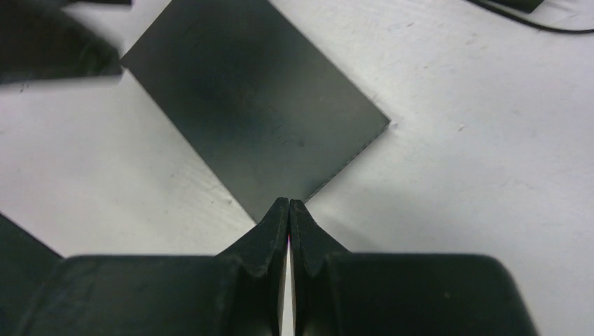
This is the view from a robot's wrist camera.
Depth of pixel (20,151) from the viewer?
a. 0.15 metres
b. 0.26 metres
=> b
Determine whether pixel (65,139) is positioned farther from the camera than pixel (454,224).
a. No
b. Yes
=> b
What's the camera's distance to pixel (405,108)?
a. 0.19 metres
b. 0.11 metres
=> a
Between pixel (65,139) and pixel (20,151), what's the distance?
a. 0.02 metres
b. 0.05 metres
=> b
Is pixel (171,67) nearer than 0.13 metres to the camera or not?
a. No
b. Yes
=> a
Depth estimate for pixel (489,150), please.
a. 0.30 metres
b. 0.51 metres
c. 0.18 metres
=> c
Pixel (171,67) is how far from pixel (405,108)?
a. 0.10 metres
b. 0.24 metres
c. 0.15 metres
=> c
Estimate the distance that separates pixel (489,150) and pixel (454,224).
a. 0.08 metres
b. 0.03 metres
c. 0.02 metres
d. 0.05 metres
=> d
